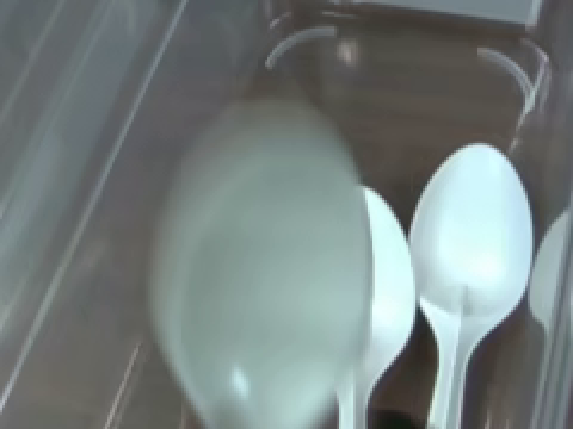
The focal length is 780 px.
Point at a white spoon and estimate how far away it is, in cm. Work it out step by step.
Pixel: (263, 253)
Endpoints: (161, 346), (361, 346)
Span in the image = 361 − 161 = 200 px
Real span ≈ 5.9 cm
Distance from the camera = focal length × real span ÷ span in the image = 780 × 5.9 ÷ 200 = 23.0 cm
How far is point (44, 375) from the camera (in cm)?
27.2
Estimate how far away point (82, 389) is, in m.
0.27
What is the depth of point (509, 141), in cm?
27.2
